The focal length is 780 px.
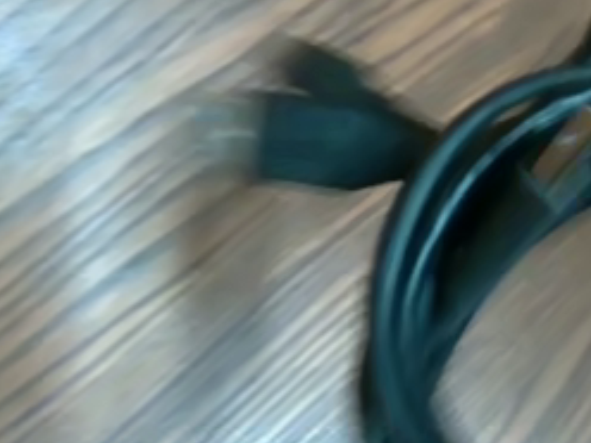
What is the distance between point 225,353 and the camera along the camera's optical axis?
0.757 feet

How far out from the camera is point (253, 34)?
23.4 centimetres

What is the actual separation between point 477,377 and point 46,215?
151 mm

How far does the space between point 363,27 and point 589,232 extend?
0.115 m

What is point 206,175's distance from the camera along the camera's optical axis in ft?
0.749

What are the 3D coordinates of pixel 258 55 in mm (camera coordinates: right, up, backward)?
(-11, 49, -234)

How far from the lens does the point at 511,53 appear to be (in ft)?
0.880

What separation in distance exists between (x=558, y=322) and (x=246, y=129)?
0.446 ft

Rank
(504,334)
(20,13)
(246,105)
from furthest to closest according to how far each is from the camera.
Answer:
(504,334) → (246,105) → (20,13)

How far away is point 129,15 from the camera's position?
220 mm

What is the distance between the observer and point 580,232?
11.06 inches

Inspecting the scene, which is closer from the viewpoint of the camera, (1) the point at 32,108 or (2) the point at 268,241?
(1) the point at 32,108

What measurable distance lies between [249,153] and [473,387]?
0.112m

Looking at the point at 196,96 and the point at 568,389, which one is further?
the point at 568,389

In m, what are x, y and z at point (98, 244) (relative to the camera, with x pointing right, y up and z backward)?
(-0.054, -0.006, -0.218)

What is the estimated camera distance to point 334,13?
0.797 ft

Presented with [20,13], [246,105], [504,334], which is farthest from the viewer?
[504,334]

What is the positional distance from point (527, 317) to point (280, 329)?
3.73 inches

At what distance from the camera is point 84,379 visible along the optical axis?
21.6cm

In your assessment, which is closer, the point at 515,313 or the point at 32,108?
the point at 32,108

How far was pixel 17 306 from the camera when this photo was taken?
0.689 feet

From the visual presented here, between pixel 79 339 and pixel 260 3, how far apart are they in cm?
11.0

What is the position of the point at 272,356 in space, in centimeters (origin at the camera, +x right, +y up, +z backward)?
(-0.7, -4.1, -23.7)
